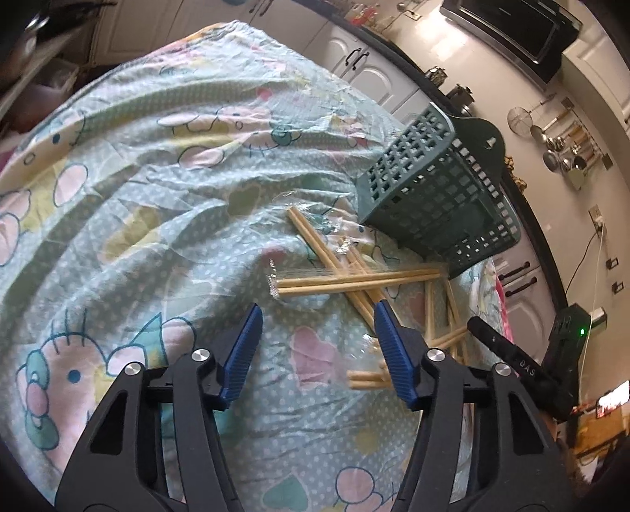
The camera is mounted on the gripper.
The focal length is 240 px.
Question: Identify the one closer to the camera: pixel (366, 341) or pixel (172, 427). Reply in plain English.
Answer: Comparing how far pixel (366, 341) and pixel (172, 427) are from the camera, the nearer is pixel (172, 427).

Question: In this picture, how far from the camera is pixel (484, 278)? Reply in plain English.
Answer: The distance from the camera to pixel (484, 278) is 40.5 cm.

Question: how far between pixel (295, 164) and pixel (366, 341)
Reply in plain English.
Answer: The 3D distance between pixel (295, 164) and pixel (366, 341) comes to 15.7 cm.

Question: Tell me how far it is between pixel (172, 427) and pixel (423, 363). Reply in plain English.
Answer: Straight-line distance, pixel (172, 427) to pixel (423, 363): 10.9 cm.

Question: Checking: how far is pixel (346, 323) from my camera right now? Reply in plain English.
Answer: The camera's distance to pixel (346, 323) comes out to 15.6 cm.

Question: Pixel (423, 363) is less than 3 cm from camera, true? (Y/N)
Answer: N

